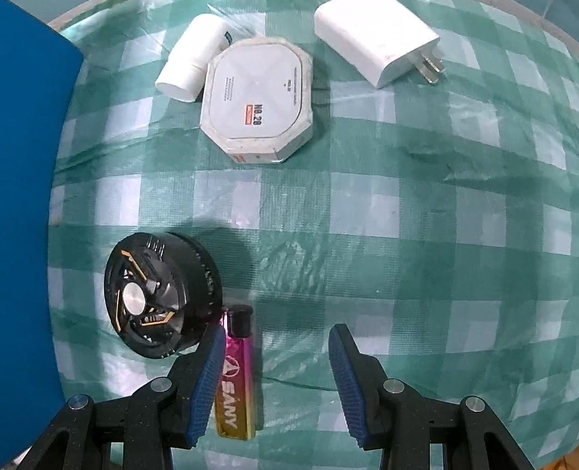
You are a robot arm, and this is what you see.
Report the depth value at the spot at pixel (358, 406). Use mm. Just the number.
69
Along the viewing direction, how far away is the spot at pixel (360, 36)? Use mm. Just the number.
113
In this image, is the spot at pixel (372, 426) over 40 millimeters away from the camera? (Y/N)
Y
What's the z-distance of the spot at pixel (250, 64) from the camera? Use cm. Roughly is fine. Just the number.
12
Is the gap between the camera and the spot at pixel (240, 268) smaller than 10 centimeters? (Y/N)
N
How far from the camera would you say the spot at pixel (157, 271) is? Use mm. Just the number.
110
